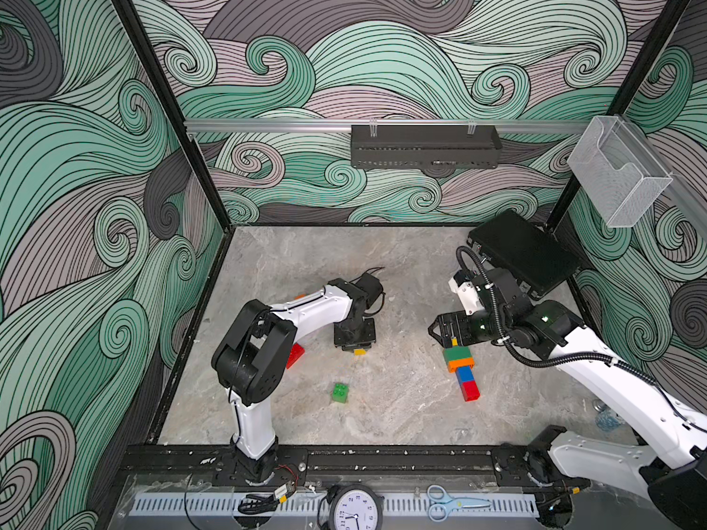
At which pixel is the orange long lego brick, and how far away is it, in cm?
(452, 365), 88.2 cm
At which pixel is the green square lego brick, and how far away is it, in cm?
(340, 390), 82.4 cm
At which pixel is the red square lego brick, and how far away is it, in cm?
(470, 393), 83.3 cm
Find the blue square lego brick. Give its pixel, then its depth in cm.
(464, 373), 87.3 cm
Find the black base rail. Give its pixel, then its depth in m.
(446, 464), 0.761 m
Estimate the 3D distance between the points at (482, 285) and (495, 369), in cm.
42.4
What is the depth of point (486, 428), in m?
0.808
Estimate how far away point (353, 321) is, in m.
0.759
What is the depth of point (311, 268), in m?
1.118
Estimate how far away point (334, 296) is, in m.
0.645
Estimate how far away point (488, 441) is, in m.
0.787
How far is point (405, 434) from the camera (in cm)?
79.7
